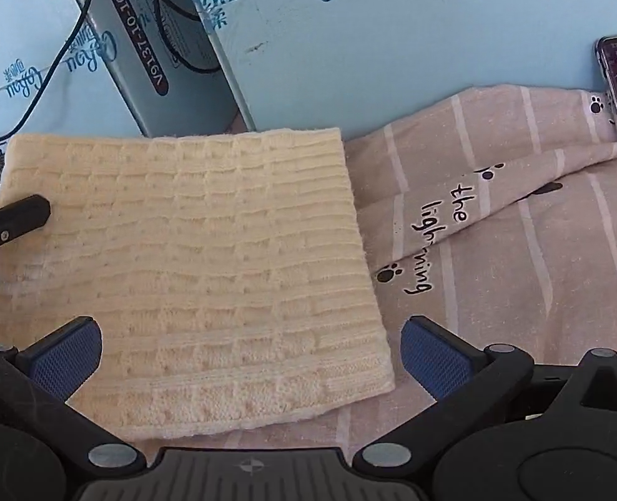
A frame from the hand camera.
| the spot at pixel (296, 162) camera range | 268 mm |
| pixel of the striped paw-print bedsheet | (576, 243) |
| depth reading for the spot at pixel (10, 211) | 210 mm |
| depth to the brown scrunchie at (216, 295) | no brown scrunchie in view |
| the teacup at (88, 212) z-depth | no teacup in this image |
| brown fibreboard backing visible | N |
